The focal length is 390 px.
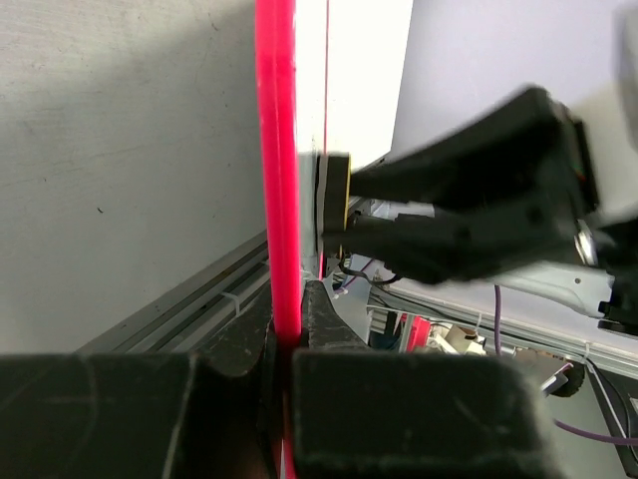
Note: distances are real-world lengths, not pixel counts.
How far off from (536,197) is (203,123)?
0.616ft

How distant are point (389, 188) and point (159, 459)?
21.2 centimetres

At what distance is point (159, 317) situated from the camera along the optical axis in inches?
9.98

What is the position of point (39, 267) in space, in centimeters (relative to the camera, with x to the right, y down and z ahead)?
(-11.6, 1.1, 16.5)

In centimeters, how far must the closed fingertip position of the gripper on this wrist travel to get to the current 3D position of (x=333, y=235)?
7.6

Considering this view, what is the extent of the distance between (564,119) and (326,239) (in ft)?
0.425

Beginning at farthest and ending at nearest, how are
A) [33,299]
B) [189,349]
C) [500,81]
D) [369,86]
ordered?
1. [500,81]
2. [369,86]
3. [189,349]
4. [33,299]

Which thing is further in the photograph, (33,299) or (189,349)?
(189,349)

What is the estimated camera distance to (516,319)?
2.759 feet

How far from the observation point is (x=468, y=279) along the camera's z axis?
0.716 feet

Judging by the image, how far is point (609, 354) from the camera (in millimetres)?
773

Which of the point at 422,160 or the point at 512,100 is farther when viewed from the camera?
the point at 422,160

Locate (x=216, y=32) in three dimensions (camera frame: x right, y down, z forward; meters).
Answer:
(-0.057, -0.126, 0.232)

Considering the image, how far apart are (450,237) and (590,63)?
2.146 ft

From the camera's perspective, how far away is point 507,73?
68.2 cm

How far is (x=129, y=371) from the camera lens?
34 mm

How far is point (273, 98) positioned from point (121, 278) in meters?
0.179

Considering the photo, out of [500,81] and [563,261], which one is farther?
[500,81]

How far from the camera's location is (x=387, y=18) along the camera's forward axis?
0.537 meters

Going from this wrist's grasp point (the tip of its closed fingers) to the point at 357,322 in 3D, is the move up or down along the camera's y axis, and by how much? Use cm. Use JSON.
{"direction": "down", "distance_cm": 15.7}

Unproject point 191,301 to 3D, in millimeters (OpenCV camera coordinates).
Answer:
(-89, 43, 290)

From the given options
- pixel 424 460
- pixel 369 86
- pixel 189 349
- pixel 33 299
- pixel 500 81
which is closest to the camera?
pixel 424 460

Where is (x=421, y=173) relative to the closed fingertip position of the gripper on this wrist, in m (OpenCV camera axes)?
(0.065, -0.055, 0.064)

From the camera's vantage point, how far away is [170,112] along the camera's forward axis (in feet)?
0.700

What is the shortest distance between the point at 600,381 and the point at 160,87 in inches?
36.99

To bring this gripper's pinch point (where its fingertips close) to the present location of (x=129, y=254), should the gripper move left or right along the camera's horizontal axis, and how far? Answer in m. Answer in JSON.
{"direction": "left", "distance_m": 0.093}

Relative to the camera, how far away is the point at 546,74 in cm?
66.1
